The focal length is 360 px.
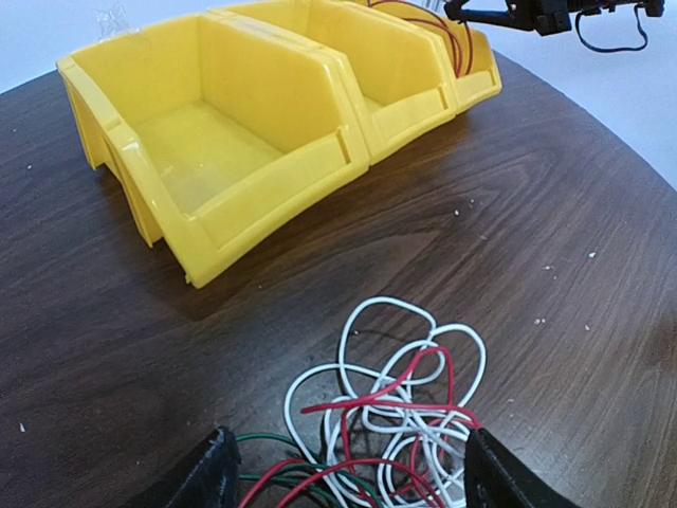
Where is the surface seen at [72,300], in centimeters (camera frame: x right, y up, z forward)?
(-14.4, -1.8, 14.8)

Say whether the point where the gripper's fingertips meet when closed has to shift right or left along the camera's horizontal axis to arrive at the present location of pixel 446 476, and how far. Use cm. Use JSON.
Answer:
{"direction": "right", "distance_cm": 4.2}

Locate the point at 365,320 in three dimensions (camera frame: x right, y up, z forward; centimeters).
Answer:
(0.9, -2.7, 17.5)

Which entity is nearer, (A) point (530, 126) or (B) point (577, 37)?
(A) point (530, 126)

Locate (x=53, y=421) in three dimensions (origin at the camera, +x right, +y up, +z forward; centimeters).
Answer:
(-13.3, -7.1, 11.3)

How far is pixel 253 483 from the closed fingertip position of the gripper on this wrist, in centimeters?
5.9

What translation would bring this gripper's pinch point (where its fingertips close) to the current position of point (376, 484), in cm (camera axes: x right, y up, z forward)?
(1.1, -3.8, 3.5)

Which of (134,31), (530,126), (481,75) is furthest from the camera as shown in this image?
(530,126)

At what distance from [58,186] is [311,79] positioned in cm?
18.9

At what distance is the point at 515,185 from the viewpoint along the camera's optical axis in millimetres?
270

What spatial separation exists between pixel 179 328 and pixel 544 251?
9.33 inches

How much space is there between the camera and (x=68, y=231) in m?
0.172

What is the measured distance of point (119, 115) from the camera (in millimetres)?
116

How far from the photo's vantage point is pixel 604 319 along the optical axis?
203mm

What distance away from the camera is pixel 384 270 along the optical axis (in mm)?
195

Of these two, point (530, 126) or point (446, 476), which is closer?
point (446, 476)

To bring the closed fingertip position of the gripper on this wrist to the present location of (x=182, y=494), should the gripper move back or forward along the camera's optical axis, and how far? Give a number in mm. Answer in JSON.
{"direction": "back", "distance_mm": 34}

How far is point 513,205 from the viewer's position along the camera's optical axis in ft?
0.829

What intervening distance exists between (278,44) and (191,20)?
0.092 metres

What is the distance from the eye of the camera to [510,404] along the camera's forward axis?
159mm

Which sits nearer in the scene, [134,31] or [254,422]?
[254,422]

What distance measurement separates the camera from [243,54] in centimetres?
19.8

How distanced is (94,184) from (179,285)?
0.366 feet

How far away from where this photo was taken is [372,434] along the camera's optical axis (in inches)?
5.59

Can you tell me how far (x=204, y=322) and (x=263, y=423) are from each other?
5.6 cm

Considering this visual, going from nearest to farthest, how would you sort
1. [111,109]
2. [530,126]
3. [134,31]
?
[111,109], [134,31], [530,126]

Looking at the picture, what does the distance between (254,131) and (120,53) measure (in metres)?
0.114
